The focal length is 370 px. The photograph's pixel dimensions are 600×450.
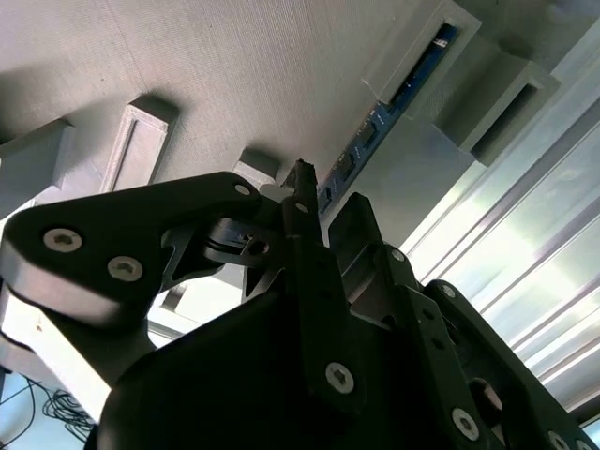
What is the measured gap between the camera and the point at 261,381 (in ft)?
0.217

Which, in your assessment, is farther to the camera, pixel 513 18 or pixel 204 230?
pixel 513 18

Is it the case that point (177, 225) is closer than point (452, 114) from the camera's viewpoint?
Yes

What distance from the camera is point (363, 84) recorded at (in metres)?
0.146

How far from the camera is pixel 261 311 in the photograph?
8.1cm

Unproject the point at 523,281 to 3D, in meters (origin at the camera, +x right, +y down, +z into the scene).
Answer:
(0.126, 0.033, 0.206)

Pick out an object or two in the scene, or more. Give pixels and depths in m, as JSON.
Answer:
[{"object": "grey fixture", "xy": [233, 76], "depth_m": 0.145}]

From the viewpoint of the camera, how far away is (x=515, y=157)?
0.549ft

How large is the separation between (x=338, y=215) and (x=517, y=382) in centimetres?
8.7

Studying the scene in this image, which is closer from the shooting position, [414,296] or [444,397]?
[444,397]

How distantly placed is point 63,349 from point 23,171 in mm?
107

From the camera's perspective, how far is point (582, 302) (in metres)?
0.213

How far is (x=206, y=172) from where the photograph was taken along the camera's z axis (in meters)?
0.167

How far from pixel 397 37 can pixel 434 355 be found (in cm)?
11.3

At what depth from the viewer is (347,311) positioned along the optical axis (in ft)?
0.273

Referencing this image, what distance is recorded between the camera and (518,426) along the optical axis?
8.1 cm

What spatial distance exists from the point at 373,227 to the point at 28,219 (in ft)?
0.333

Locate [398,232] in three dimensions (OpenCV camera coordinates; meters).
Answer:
(0.049, 0.005, 0.183)
